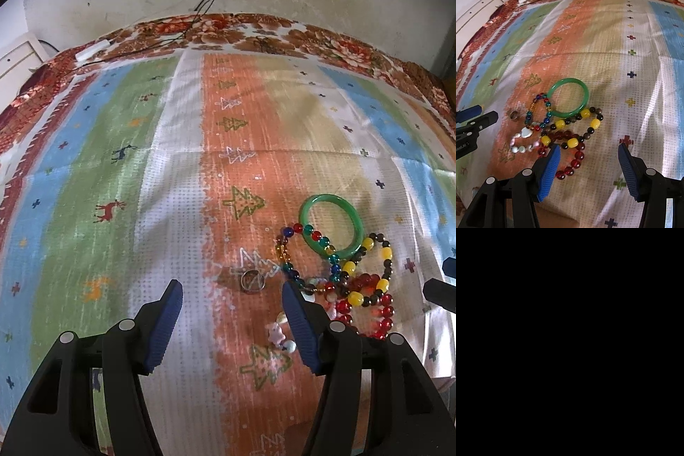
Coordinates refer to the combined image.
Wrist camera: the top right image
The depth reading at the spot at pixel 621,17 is 28.2 cm.
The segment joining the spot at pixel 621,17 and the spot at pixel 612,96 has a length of 27.4 cm.
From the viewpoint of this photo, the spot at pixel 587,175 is 15.9 cm away.
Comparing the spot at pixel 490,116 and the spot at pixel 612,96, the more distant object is the spot at pixel 612,96.
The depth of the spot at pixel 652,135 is 15.3 cm.
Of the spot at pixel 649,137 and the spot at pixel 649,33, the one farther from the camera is the spot at pixel 649,33.
